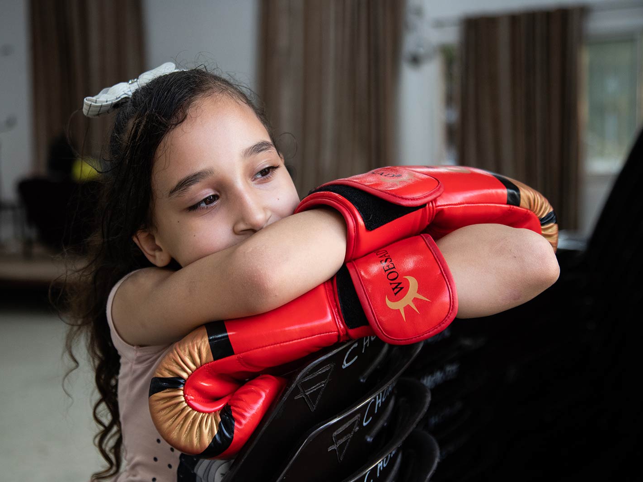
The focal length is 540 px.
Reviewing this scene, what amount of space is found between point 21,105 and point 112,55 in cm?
128

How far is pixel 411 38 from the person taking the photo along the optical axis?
4913 mm

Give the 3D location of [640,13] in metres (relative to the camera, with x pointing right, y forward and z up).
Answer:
(2.59, 4.45, 1.85)

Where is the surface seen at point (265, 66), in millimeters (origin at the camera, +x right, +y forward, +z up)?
(-542, 5257, 1704)

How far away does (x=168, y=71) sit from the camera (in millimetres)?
706

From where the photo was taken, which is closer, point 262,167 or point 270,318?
point 270,318

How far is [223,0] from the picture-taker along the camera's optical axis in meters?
5.45

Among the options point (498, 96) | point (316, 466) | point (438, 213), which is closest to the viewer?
point (316, 466)

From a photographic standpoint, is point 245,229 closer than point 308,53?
Yes

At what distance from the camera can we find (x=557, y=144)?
4497mm

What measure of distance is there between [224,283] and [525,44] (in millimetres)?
4796

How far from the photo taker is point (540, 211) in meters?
0.56

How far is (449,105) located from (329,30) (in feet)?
4.29

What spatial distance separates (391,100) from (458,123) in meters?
0.62

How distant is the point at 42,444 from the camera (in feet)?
5.69

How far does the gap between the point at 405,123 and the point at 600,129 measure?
166 cm

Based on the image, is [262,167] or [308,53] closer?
[262,167]

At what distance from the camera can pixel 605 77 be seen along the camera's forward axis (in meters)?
4.68

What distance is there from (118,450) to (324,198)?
571mm

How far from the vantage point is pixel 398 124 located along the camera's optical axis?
16.2 feet

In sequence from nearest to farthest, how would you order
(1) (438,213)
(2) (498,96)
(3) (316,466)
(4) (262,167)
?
1. (3) (316,466)
2. (1) (438,213)
3. (4) (262,167)
4. (2) (498,96)

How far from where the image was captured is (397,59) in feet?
16.1

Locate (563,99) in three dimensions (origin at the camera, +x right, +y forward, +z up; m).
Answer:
(1.99, 4.50, 1.17)
